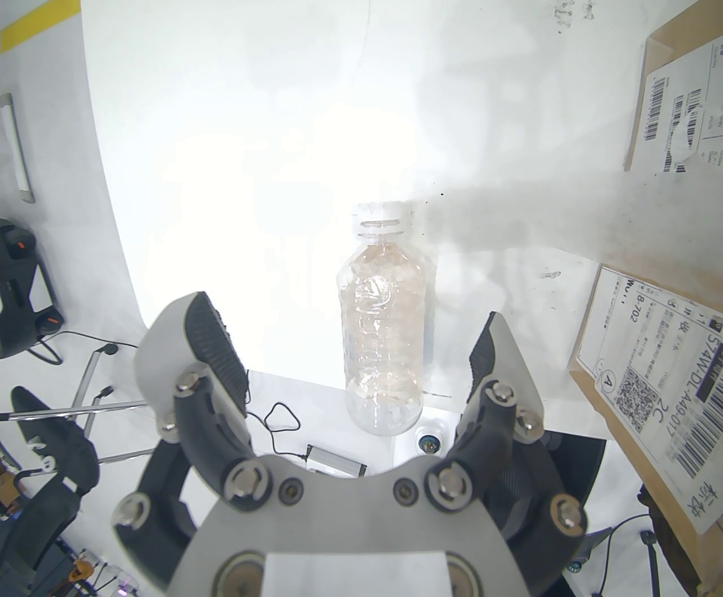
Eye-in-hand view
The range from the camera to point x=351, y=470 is 119.0 centimetres.
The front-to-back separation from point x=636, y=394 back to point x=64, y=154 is 89.3 centimetres.
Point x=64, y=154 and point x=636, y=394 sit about 179.5 centimetres from each other.
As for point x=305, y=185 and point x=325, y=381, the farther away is point x=325, y=381.
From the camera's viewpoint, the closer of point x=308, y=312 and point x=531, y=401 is point x=531, y=401.
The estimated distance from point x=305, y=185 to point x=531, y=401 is 20.9 centimetres.
